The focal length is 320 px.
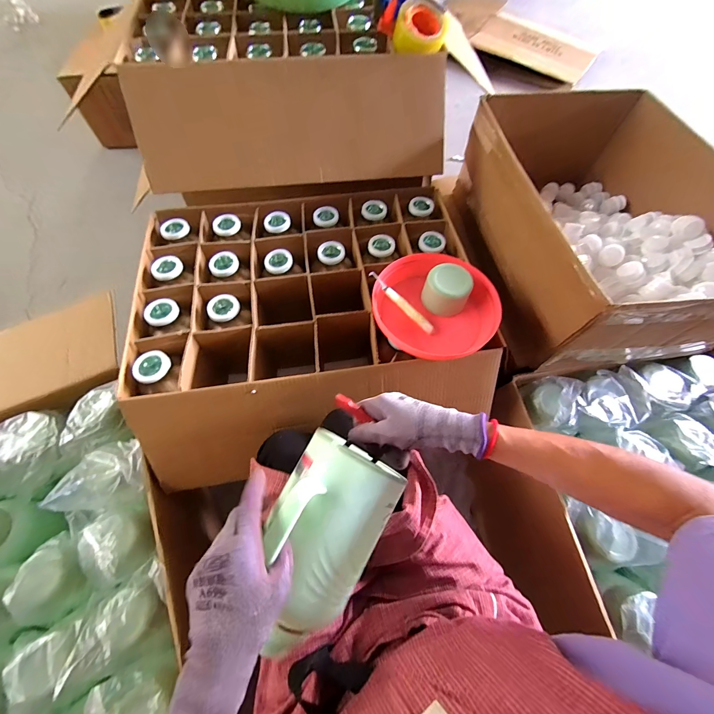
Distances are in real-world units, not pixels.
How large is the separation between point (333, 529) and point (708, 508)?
0.33 meters

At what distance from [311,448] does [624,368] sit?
2.536 feet

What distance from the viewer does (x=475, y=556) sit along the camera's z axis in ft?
1.54

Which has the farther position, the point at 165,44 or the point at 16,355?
the point at 16,355

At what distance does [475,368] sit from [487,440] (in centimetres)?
31.8

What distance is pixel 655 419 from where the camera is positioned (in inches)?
27.90

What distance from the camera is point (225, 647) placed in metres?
0.24

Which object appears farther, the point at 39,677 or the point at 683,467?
the point at 683,467

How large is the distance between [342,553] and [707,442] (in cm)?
82.8

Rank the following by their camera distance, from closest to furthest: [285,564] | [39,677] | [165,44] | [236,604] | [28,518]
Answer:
[236,604] < [285,564] < [39,677] < [28,518] < [165,44]

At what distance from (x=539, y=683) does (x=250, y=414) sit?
0.48 metres

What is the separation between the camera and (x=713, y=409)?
0.73 metres

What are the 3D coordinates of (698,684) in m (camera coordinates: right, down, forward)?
(0.206, 0.198, 0.193)

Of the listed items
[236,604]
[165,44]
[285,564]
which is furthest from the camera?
[165,44]

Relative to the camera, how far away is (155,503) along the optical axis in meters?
0.57

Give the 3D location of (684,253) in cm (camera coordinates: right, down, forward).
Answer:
(67.6, -21.3, 65.9)

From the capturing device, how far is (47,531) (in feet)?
2.09

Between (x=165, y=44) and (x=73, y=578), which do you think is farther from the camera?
(x=165, y=44)

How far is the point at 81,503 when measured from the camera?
0.55 m

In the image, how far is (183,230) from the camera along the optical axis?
70.9cm

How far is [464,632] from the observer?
0.977 ft

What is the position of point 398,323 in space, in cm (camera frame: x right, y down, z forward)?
(7.6, -6.2, 59.5)

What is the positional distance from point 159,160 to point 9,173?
3.908 ft
